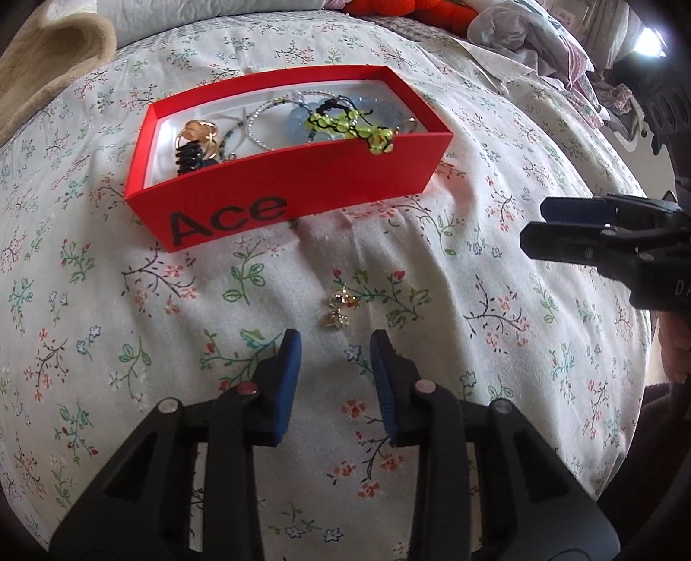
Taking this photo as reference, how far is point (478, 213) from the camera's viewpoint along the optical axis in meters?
0.170

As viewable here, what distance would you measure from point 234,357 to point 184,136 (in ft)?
0.418

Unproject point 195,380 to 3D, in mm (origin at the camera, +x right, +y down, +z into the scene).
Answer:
(-69, 54, 111)

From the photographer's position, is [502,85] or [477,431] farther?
[502,85]

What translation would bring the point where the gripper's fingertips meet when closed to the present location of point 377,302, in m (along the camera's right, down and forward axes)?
(0.024, -0.018, 0.011)

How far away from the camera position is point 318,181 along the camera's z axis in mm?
135

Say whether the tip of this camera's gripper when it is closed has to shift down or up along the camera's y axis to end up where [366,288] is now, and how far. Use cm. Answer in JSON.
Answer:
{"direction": "up", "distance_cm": 2.5}

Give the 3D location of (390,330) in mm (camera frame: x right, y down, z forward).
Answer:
(30, 31, 137)

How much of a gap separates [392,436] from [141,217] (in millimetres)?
144

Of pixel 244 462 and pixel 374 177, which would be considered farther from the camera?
pixel 374 177

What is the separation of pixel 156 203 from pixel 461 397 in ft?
0.567

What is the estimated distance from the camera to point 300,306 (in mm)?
137

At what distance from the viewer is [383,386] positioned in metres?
0.089

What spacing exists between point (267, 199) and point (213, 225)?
35 millimetres

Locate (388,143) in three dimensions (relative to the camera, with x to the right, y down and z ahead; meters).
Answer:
(0.025, -0.059, 0.111)

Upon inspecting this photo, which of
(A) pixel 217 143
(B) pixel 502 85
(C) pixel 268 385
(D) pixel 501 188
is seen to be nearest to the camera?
(C) pixel 268 385

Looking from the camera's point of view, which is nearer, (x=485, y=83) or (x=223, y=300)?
(x=223, y=300)

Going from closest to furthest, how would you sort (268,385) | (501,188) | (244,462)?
(244,462)
(268,385)
(501,188)

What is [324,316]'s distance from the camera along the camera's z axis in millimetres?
138

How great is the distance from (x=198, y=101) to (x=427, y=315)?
20.1 centimetres

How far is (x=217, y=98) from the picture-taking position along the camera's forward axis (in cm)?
14.2

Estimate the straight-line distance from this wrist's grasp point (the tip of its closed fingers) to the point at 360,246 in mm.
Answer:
53

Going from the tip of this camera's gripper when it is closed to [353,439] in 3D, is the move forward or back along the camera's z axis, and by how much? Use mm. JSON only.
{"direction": "back", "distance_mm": 22}

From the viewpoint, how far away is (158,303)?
0.399 feet

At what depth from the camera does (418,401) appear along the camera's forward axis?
72mm

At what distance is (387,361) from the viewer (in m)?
0.094

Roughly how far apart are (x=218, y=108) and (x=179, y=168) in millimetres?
72
